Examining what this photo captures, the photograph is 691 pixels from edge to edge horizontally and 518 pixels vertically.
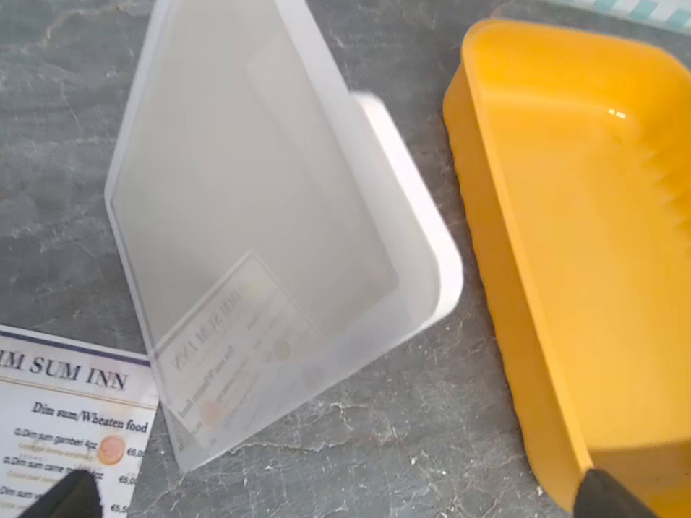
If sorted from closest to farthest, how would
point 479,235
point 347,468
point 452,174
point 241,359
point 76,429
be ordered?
1. point 241,359
2. point 76,429
3. point 347,468
4. point 479,235
5. point 452,174

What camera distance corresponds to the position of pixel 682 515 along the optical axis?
1.039ft

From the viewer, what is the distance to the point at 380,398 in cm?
31.5

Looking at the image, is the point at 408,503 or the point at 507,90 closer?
the point at 408,503

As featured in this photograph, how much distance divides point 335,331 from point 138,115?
0.531ft

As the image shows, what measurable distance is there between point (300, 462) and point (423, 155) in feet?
0.797

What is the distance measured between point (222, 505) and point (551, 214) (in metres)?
0.326

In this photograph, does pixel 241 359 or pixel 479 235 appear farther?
pixel 479 235

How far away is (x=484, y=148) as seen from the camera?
1.098 feet

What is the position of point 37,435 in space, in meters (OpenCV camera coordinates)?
(-0.160, 0.084, 0.252)

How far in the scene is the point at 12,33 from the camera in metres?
0.334

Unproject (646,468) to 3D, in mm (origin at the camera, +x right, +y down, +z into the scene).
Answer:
(207, 134, 352)

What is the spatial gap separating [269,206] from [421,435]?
0.210 meters

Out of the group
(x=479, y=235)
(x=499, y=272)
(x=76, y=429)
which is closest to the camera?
(x=76, y=429)

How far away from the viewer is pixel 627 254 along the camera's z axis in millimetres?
428

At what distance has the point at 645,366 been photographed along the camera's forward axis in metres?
0.387

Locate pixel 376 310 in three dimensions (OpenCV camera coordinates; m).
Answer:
(0.008, 0.012, 0.125)

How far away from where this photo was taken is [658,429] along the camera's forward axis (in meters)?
0.368

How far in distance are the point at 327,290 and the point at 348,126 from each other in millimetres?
44

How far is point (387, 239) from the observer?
117 mm

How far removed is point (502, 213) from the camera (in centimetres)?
31.8

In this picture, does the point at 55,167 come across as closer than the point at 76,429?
No

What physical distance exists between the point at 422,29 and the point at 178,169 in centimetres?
34.9
